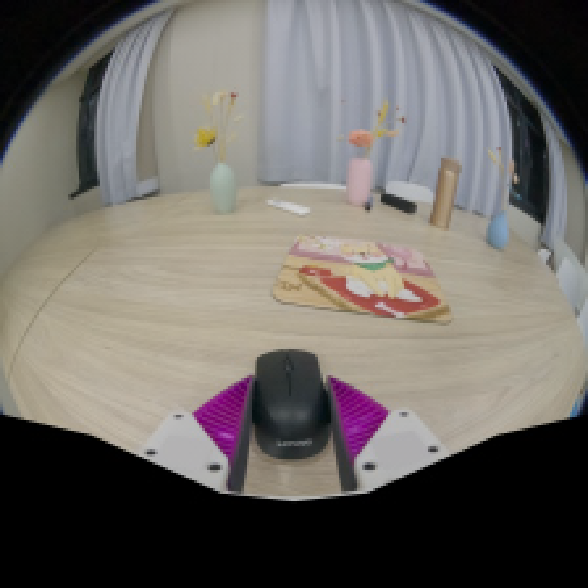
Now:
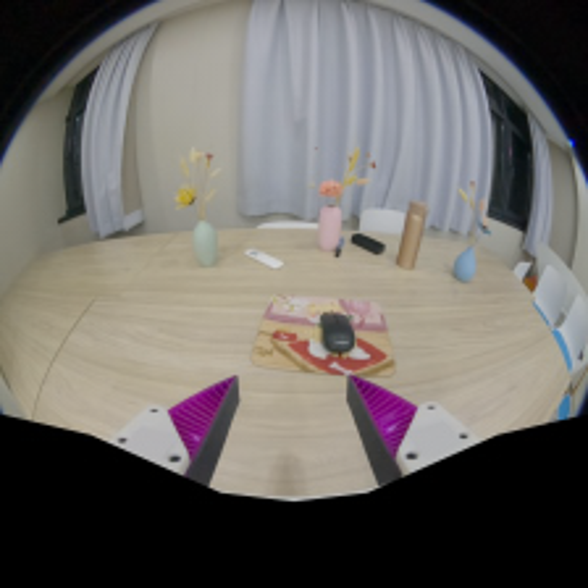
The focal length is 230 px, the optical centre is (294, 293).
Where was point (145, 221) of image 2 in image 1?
[160, 189]
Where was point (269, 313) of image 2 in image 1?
[295, 250]
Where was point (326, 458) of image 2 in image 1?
hidden
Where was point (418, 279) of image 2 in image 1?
[455, 238]
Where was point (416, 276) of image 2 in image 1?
[451, 236]
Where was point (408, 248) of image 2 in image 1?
[442, 204]
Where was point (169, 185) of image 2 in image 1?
[186, 152]
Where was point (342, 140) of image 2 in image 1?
[366, 110]
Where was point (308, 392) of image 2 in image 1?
[350, 335]
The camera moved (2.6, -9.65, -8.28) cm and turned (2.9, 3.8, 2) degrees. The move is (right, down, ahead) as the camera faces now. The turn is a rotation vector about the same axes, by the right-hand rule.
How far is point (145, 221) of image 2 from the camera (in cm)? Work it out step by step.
Match in image 1: (160, 189)
Lens distortion: too large to triangulate
Estimated depth ≈ 121.7 cm
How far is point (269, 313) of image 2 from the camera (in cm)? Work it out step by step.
Match in image 1: (295, 250)
Lens distortion: small
Corrected for the turn = (295, 250) rotated by (-2.9, -3.8, -2) degrees = (278, 262)
Shift in y = 262 − 313 = -51 px
Pixels from centre = 262 − 293 = -31 px
Depth = (focal length × move down − pixels from centre × move ahead) / shift = (230 × (-9.65) − (-31) × (-8.28)) / (-51) = (-2219.5 − 256.68) / (-51) = -2476.18 / (-51) = 48.6 cm
